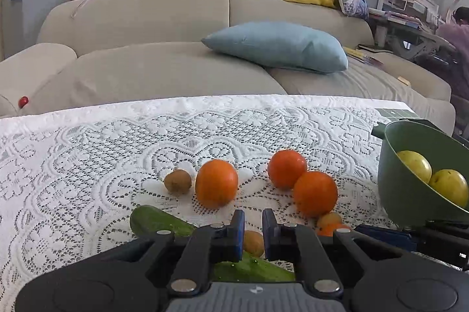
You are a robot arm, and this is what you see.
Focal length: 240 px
Q: If the image were rotated by four quarter turns, would the green cucumber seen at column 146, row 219 sit on the left or right?
A: left
Q: If a divider were set up midway between the green cucumber and the orange seen at column 217, row 178, which compartment would the green cucumber end up in, from the camera's view: left or right?
A: left
